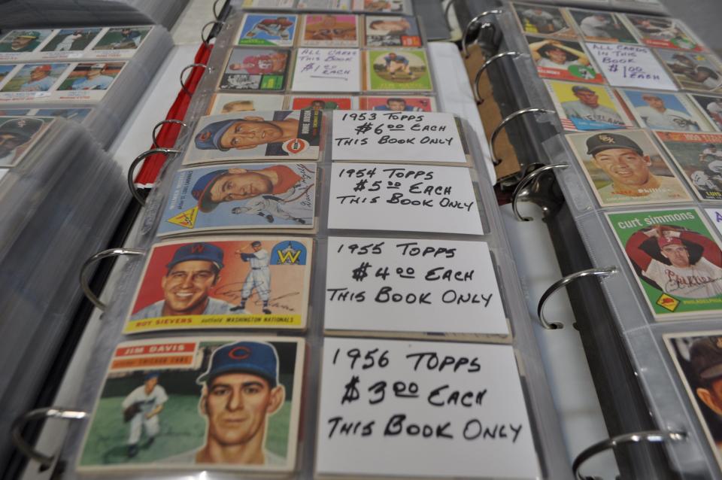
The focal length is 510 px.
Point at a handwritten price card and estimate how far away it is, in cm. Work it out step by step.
Location: (411, 287)
Edge pixels: (326, 279), (499, 294)
Apparent size = √((499 - 326)² + (294 - 279)²) = 174 px
True size ≈ 8.8 cm
Depth = focal length × true size / apparent size = 510 × 8.8 / 174 = 25.8 cm
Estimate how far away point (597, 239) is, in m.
0.30
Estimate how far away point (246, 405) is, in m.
0.22
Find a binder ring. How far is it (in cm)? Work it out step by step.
Location: (563, 284)
Edge pixels: (538, 315), (615, 266)
Apparent size = √((615 - 538)² + (315 - 266)²) = 91 px
True size ≈ 5.1 cm
Depth = focal length × true size / apparent size = 510 × 5.1 / 91 = 28.6 cm
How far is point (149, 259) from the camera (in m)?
0.27
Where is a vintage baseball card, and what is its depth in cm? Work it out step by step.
Location: (198, 405)
Edge pixels: (88, 425), (300, 389)
Apparent size = √((300 - 88)² + (425 - 389)²) = 215 px
True size ≈ 9.2 cm
Depth = focal length × true size / apparent size = 510 × 9.2 / 215 = 21.8 cm
